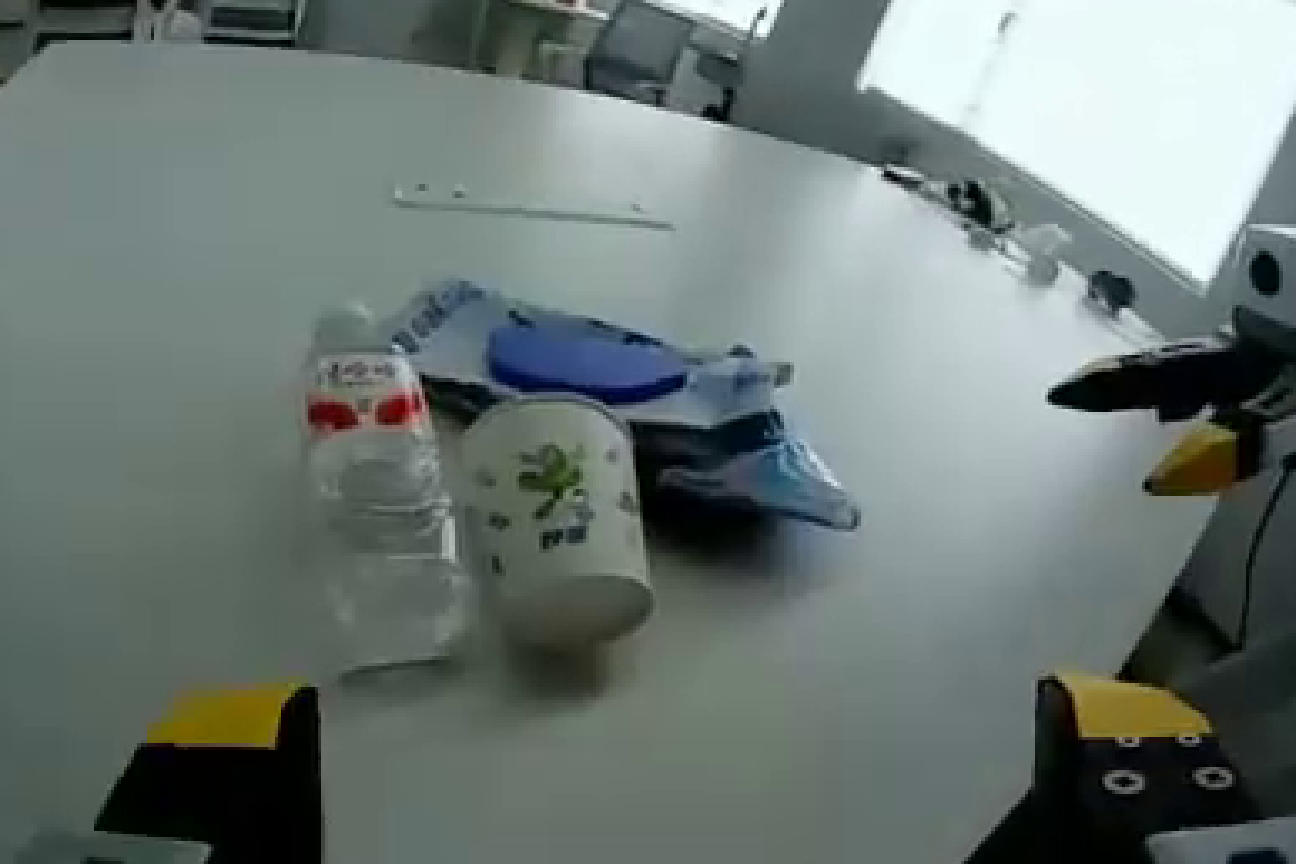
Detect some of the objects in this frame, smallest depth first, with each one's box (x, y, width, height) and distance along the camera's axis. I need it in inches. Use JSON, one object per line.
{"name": "clear plastic bottle", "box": [305, 305, 164, 365], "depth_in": 8.4}
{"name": "white paper cup", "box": [462, 395, 191, 255], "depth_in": 9.7}
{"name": "blue wet wipes pack", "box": [388, 281, 473, 248], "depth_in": 12.1}
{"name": "white plastic strip", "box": [392, 184, 284, 47], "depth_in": 22.9}

